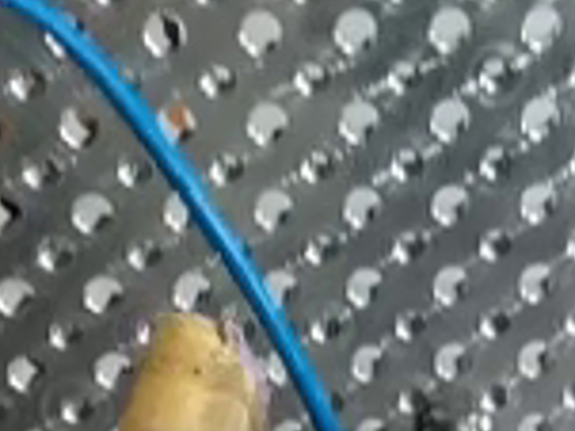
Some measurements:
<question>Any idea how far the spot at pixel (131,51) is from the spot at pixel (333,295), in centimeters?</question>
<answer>7.1 cm</answer>
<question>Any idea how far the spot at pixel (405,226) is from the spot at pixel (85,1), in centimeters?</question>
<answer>8.3 cm</answer>
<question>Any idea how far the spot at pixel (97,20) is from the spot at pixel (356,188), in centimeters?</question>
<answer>6.5 cm</answer>
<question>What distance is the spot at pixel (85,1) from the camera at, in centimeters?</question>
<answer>24.4 cm</answer>
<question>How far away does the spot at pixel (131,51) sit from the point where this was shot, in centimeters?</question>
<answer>24.7 cm</answer>
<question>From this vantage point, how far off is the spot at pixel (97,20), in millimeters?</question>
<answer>246 mm</answer>
